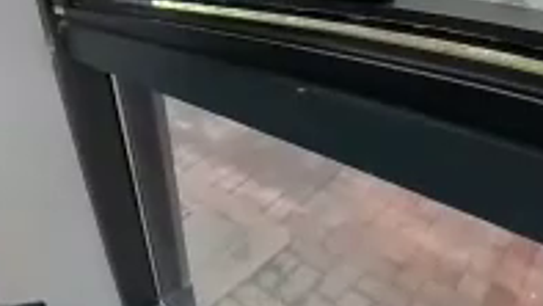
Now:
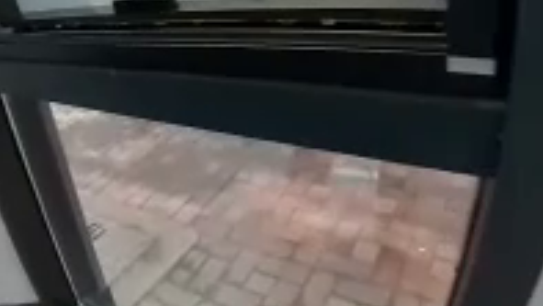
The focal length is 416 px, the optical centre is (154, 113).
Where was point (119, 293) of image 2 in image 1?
[201, 291]
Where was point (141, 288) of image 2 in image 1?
[223, 287]
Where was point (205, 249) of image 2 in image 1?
[297, 253]
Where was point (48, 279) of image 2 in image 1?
[130, 270]
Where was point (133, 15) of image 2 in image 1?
[318, 1]
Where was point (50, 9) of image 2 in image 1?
out of view
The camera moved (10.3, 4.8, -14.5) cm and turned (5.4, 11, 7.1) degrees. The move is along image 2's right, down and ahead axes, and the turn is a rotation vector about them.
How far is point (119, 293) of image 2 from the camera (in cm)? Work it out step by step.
Same point in image 1: (201, 291)
Lens distortion: too large to triangulate
Depth ≈ 138.6 cm
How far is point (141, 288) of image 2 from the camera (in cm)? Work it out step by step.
Same point in image 1: (223, 287)
Lens distortion: too large to triangulate
Depth ≈ 138.5 cm
